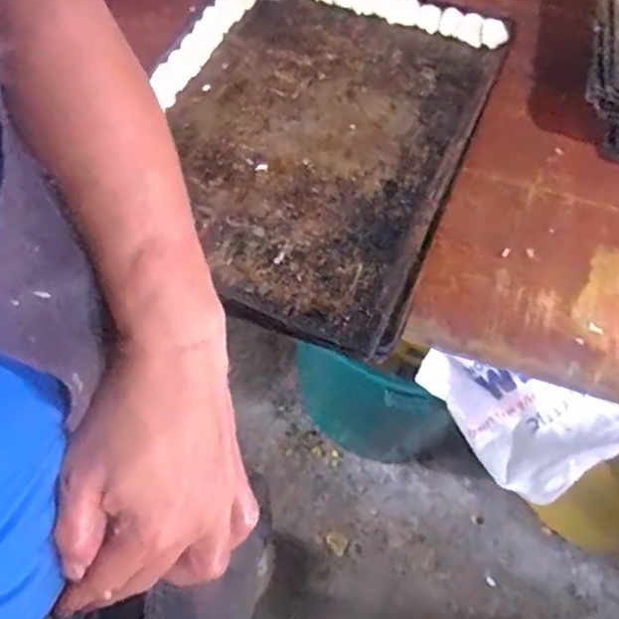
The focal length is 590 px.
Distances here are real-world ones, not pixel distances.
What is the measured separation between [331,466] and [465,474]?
0.877 feet

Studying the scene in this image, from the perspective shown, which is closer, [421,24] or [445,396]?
[421,24]

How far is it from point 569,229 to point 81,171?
45.7cm

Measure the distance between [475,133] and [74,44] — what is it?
407 mm

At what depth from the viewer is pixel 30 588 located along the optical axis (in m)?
0.281

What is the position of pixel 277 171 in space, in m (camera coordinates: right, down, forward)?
(-0.030, -0.132, 0.554)

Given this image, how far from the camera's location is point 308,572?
1.163 meters

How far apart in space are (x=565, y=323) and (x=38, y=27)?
1.478 ft

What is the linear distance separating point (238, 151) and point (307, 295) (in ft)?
0.570

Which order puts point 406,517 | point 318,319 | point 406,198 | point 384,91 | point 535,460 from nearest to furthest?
point 318,319, point 406,198, point 384,91, point 535,460, point 406,517

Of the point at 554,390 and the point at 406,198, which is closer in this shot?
the point at 406,198

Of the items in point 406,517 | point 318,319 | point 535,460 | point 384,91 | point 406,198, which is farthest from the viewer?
point 406,517

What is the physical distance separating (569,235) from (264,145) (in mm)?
303

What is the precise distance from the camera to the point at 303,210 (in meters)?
0.531

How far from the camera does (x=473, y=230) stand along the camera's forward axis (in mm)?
555

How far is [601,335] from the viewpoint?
1.683 feet

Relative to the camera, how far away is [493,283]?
0.533 m

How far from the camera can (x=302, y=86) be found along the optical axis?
2.008ft

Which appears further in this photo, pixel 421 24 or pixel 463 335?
pixel 421 24

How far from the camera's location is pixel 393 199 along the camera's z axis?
539 millimetres

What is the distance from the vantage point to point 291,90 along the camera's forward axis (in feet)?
1.996

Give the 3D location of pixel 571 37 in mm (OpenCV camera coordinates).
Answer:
(300, -312, 663)

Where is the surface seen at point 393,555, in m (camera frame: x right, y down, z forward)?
(0.159, 0.464, 1.179)
